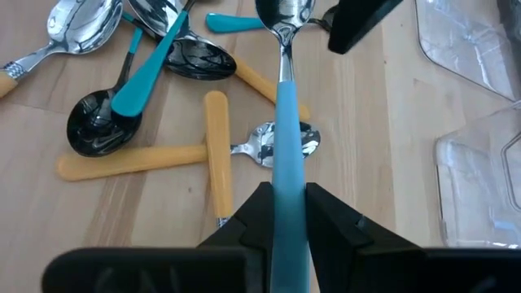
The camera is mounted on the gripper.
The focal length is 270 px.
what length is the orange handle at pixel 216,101 3.8 inches
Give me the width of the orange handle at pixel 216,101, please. 0.6 inches
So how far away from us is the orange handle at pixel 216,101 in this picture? 8.0 inches
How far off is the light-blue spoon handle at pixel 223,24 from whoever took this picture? 9.7 inches
